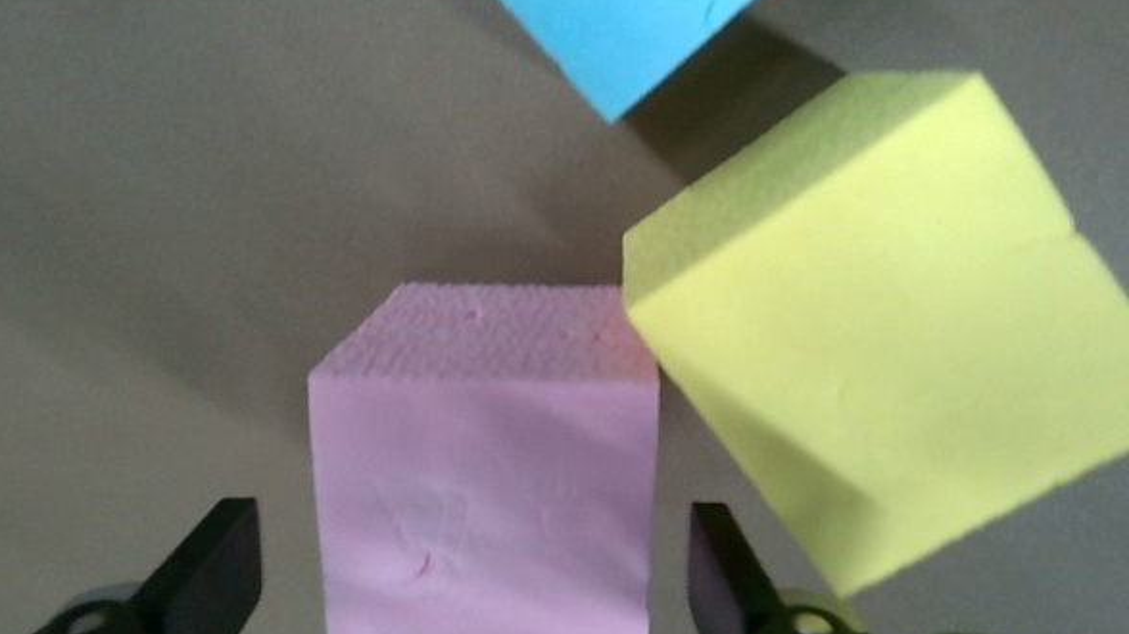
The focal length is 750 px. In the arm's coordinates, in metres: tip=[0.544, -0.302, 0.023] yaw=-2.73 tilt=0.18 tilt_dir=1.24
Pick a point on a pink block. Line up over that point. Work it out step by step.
Pink block: pixel (486, 494)
Going straight down, the gripper lands at: (473, 545)
Offset right in the picture ~ 0.008 m
Offset up in the picture ~ 0.029 m
Picture right, in the arm's axes = (cos(yaw), sin(yaw)) = (cos(-2.73), sin(-2.73)) = (-0.916, -0.400)
Picture up, in the arm's axes = (-sin(yaw), cos(yaw)) = (0.400, -0.916)
Move = offset right * picture right + offset up * picture up = 0.008 * (-0.916, -0.400) + 0.029 * (0.400, -0.916) = (0.004, -0.030) m
Goal = tip + move = (0.544, -0.302) + (0.004, -0.030) = (0.548, -0.332) m
Length of the move = sqrt(0.004**2 + (-0.030)**2) = 0.030 m
Already lined up (within 0.02 m)? 0.030 >= 0.02, so no
